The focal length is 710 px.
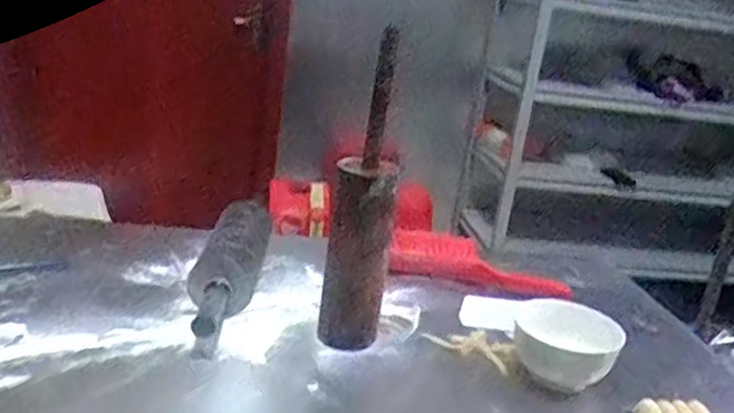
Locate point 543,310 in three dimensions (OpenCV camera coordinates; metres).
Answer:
(0.242, 0.143, 0.975)

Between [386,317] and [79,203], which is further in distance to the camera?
[79,203]

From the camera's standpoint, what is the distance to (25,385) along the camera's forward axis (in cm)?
76.2

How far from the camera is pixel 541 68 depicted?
257.4 cm

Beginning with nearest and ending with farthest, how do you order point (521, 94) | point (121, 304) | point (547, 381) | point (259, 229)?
1. point (547, 381)
2. point (121, 304)
3. point (259, 229)
4. point (521, 94)

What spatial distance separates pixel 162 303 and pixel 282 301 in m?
0.166

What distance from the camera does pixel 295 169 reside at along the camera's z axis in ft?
9.735

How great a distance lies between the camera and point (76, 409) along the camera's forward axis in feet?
2.386

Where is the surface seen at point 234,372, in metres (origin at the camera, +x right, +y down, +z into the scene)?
(-0.159, 0.199, 0.856)

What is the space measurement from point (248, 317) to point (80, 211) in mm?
998

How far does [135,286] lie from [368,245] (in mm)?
379

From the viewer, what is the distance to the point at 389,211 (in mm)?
871

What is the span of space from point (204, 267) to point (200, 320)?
0.385 feet

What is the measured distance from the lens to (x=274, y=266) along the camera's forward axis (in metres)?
1.134

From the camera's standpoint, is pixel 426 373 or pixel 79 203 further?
pixel 79 203

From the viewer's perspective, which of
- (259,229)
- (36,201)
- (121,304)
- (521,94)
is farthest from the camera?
(521,94)

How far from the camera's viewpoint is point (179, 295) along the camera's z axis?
1.004 m

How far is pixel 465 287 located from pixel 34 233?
701 millimetres

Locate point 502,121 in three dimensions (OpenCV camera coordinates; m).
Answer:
(0.537, -0.338, 2.818)

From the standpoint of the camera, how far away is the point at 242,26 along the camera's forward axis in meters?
2.800

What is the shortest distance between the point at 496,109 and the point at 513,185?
0.348m

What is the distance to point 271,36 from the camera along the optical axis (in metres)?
2.808

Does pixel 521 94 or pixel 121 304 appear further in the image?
pixel 521 94
